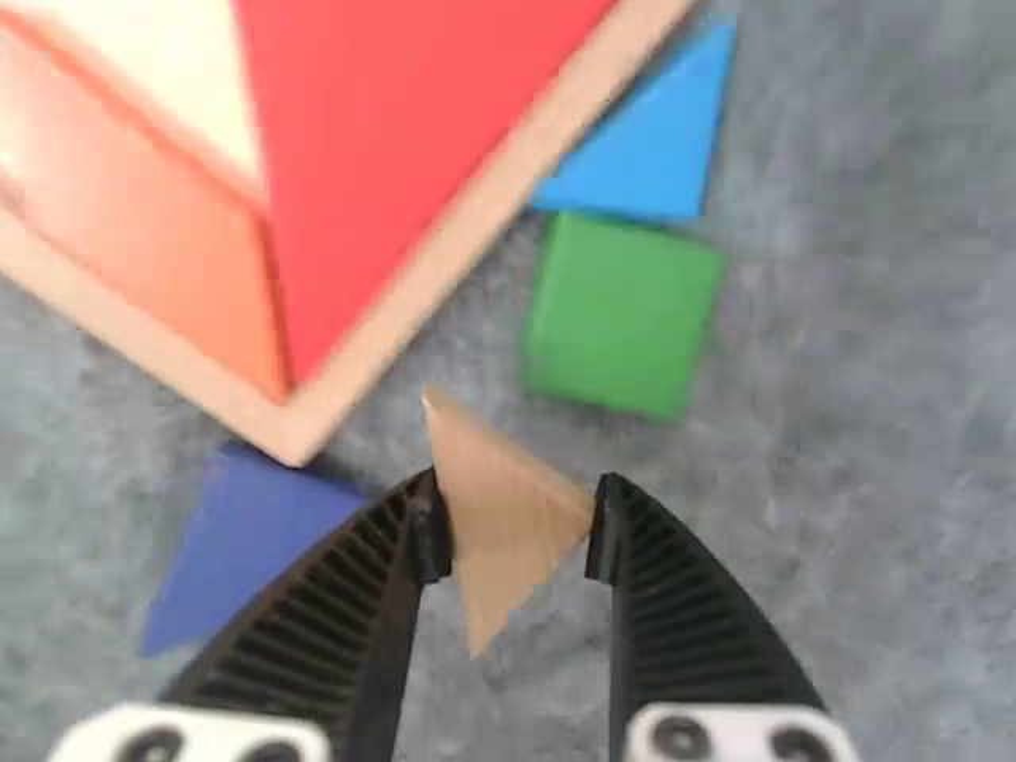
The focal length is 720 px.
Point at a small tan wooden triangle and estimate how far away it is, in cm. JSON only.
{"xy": [494, 511], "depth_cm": 12.2}
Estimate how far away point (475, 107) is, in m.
0.133
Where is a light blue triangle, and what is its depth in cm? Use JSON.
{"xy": [651, 134], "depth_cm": 14.0}
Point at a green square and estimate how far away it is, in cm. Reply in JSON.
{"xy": [619, 315], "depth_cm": 14.9}
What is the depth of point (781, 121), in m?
0.153
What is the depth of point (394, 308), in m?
0.141
